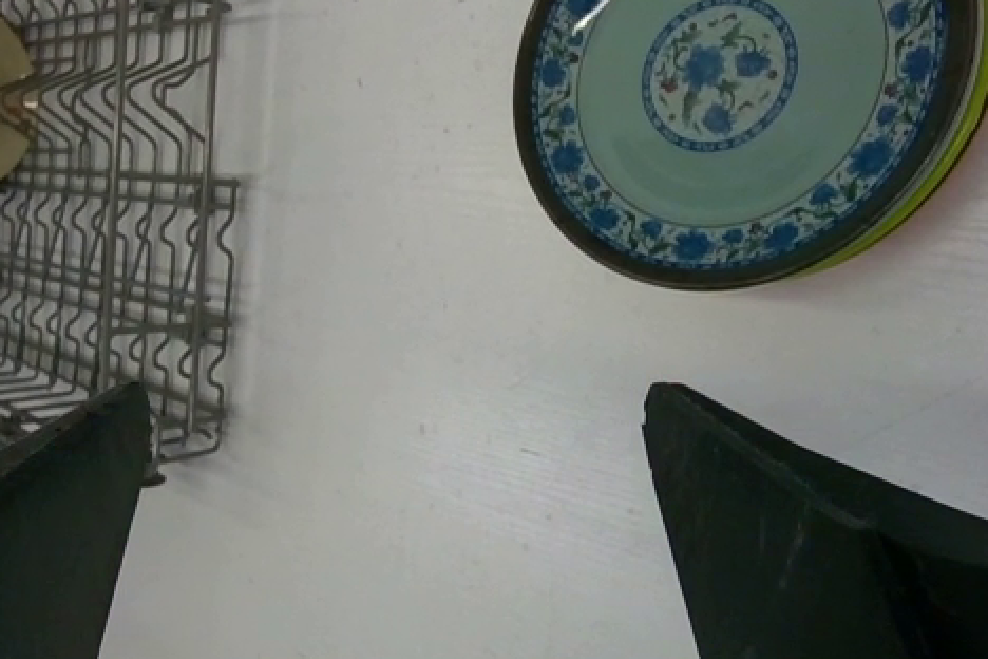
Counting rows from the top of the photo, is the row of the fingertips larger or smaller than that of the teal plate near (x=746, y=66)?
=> The row number is larger for the fingertips.
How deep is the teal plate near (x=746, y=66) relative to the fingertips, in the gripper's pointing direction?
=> 15.3cm from the fingertips.
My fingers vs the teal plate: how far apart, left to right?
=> 11.8cm to the right, roughly.
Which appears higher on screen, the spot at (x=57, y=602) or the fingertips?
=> The fingertips are higher in the shot.
